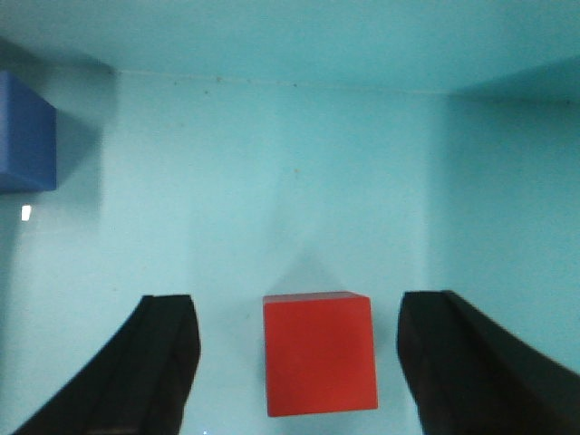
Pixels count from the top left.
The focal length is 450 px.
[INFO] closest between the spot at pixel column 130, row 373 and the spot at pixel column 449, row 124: The spot at pixel column 130, row 373.
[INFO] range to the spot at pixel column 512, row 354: 8.0 centimeters.
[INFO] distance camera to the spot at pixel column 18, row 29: 15.9 centimeters.
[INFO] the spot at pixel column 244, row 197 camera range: 18.9 centimeters.
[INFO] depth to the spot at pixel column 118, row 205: 18.5 centimeters.
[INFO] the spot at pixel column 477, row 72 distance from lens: 18.3 centimeters.
